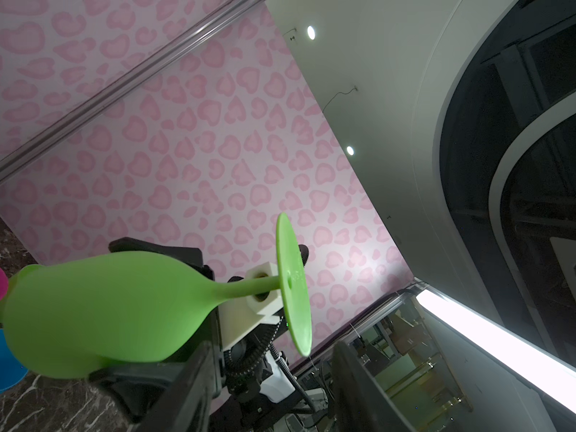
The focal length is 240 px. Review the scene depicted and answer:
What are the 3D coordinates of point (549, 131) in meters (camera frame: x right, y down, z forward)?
(1.368, -0.416, 1.377)

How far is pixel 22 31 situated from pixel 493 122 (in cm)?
278.8

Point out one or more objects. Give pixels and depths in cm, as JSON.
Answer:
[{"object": "white ceiling", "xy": [365, 75], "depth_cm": 223.4}]

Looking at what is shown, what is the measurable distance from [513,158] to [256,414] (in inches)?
76.74

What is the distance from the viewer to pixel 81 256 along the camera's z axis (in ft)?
2.328

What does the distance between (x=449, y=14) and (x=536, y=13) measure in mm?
524

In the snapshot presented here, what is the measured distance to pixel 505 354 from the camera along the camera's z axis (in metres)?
0.560

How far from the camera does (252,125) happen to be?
0.764m

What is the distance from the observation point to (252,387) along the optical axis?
31.5 centimetres

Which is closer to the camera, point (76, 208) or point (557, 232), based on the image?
point (76, 208)

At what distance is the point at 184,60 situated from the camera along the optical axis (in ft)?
2.277

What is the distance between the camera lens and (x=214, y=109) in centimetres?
73.2

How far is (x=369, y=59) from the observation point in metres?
2.102

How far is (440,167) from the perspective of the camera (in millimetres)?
2268

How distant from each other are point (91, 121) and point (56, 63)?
0.205 m

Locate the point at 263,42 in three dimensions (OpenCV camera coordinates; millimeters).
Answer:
(-77, -496, 734)

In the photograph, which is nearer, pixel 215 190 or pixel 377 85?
pixel 215 190

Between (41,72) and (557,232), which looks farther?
(557,232)
